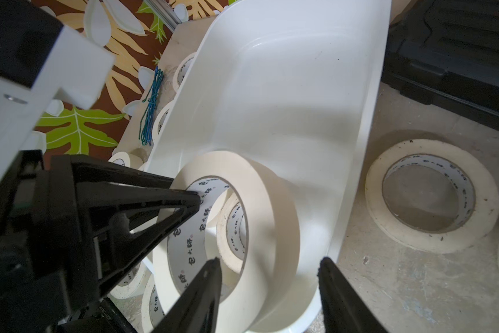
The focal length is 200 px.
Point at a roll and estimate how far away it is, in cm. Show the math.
Position in the image: (440, 156)
Endpoints: (422, 250), (441, 142)
Apparent size = √((441 - 422)² + (250 - 142)²) = 110 px
Real size ≈ 11.3 cm
Distance = focal length · real size / apparent size = 200 · 11.3 / 110 = 20.5 cm
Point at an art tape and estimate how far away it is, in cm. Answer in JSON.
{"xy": [119, 157], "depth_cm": 49.0}
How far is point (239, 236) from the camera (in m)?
0.316
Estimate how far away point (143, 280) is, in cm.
34.3
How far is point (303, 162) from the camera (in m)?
0.314
